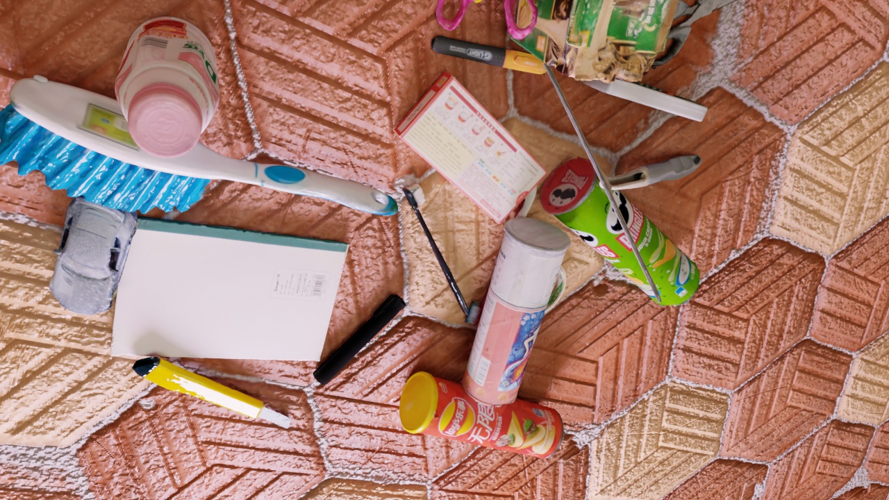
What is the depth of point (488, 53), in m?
0.605
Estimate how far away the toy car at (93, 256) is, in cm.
55.8
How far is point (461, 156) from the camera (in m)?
0.633
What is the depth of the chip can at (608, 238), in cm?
73.8
